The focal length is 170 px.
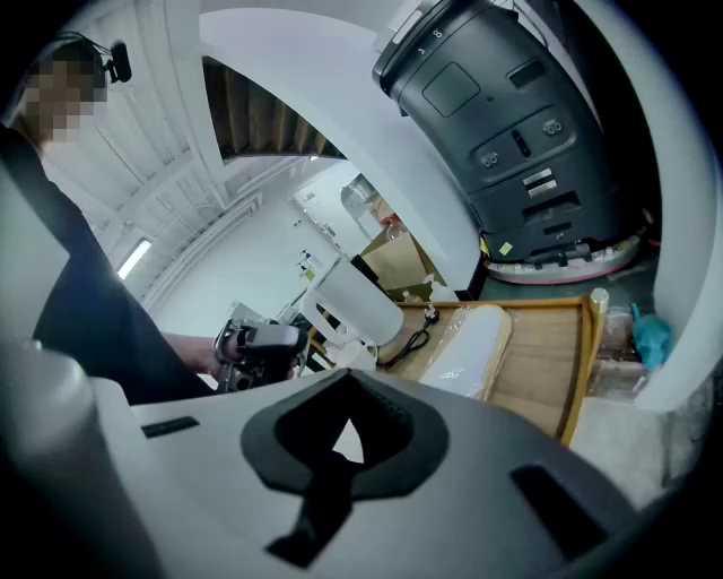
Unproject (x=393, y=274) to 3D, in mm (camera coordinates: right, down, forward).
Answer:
(229, -88, 957)

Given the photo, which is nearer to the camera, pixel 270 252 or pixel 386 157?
pixel 386 157

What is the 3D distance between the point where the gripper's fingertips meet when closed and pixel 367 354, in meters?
0.319

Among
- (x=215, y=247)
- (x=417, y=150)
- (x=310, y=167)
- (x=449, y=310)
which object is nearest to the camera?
(x=449, y=310)

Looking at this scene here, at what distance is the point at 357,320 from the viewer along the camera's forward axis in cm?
44.0

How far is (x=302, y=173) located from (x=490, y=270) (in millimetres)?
3983

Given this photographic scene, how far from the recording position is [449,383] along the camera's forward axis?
217 millimetres

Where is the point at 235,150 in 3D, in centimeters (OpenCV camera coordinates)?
(-148.8, -175.3, 154.7)

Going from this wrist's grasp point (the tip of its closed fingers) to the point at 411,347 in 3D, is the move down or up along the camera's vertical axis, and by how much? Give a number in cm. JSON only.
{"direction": "down", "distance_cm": 8.3}

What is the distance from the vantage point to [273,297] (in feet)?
9.643

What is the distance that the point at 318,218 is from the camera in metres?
3.357

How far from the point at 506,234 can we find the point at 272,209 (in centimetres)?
365.9

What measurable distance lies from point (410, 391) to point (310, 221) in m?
3.665

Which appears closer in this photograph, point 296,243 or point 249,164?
point 249,164

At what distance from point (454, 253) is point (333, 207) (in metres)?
3.299

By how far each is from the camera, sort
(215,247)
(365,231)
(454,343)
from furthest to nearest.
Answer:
1. (215,247)
2. (365,231)
3. (454,343)

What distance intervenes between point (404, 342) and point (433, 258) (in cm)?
49.4

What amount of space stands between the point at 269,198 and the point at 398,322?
12.252 feet

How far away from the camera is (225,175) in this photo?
1.757m

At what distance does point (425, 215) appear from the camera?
2.107ft

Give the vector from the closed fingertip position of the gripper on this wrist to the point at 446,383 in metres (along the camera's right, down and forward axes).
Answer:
(0.147, 0.088, 0.113)

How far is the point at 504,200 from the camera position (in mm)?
439

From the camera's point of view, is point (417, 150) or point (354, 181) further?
point (354, 181)

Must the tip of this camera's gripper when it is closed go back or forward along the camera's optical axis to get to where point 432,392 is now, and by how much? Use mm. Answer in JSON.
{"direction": "back", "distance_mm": 33}

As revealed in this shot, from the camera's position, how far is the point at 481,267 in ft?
2.519

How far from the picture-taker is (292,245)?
3.149 m

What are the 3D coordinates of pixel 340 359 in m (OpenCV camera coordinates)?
(-0.033, 0.179, 0.422)
